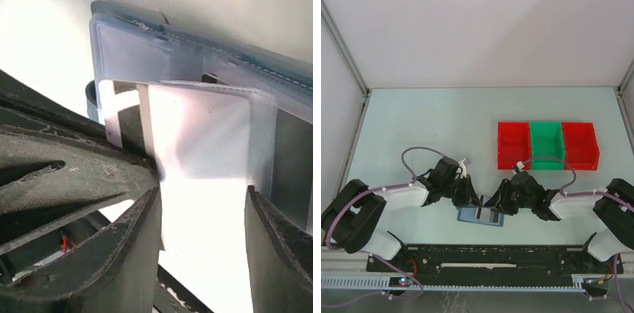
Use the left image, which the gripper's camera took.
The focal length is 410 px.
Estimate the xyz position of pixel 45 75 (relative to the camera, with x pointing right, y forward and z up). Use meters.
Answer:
(-0.084, 0.328, 0.062)

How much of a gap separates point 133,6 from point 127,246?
12.5cm

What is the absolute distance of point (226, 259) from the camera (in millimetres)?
173

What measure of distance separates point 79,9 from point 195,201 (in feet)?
0.431

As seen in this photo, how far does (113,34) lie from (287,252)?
0.440 ft

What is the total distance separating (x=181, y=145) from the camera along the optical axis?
5.96 inches

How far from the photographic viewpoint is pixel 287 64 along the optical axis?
124 millimetres

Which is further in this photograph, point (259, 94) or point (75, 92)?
point (75, 92)

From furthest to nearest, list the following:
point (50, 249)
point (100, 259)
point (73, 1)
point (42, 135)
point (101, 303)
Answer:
point (50, 249), point (73, 1), point (42, 135), point (100, 259), point (101, 303)

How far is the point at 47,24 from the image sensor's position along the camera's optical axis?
28.1 cm

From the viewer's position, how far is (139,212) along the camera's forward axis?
11.8cm

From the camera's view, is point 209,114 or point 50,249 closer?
point 209,114

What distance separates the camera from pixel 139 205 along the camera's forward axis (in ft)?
0.413

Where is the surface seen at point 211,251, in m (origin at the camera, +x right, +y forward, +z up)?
(0.024, 0.174, -0.040)

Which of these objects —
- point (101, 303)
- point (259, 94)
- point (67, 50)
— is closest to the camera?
point (101, 303)

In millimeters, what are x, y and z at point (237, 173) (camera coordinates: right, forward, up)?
(29, 146, -6)

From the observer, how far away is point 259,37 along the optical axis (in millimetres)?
130

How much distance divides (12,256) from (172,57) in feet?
1.024

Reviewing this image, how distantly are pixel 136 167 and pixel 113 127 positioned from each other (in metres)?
0.017

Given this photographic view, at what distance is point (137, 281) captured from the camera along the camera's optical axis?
97mm

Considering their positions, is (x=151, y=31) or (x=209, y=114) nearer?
(x=209, y=114)

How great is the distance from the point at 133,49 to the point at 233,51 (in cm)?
5.3

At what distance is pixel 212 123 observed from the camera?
14.0 cm
